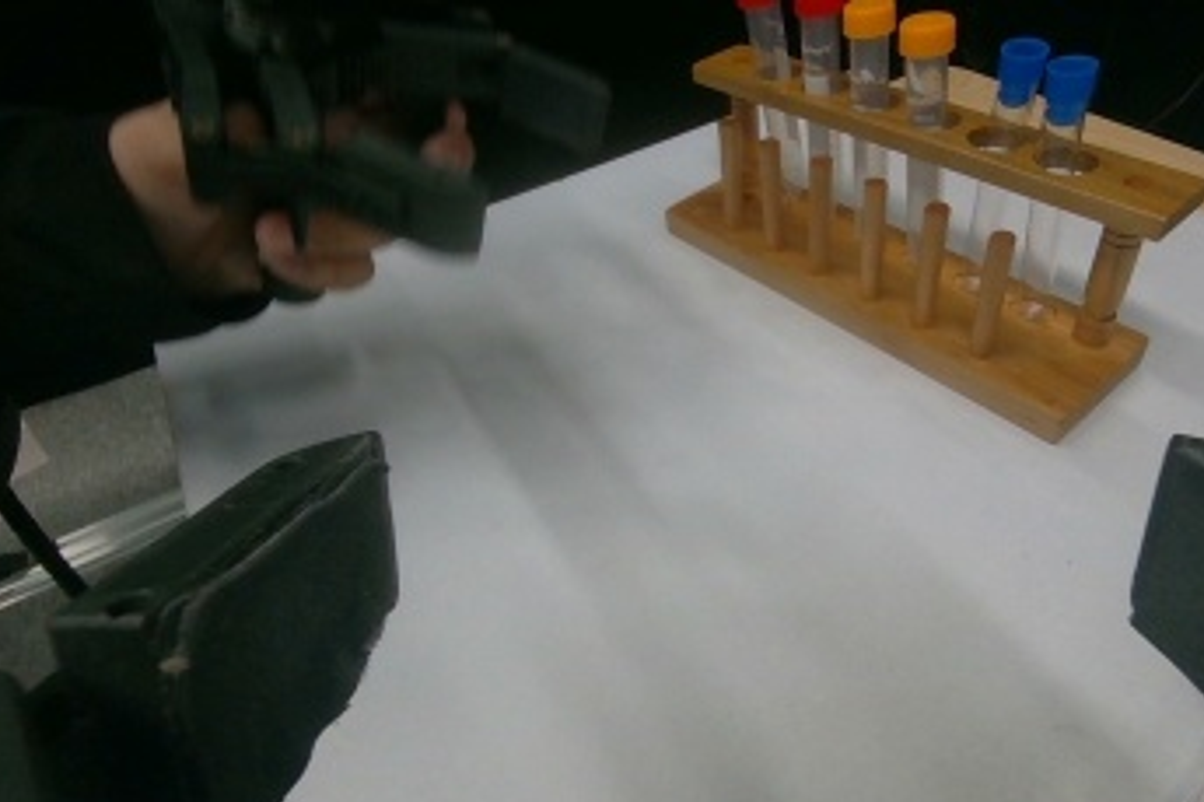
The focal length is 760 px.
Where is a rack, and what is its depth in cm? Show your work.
Location: (1037, 369)
Edges: (878, 347), (958, 108)
Size in pixels = √((958 - 878)² + (347 - 108)²) = 252 px
Actual size ≈ 10.5 cm
Distance = focal length × actual size / size in pixels = 760 × 10.5 / 252 = 31.7 cm
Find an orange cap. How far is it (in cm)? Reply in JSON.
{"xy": [925, 36], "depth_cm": 29.0}
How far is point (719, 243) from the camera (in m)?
0.404
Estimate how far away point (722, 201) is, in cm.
40.3
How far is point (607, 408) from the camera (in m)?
0.341
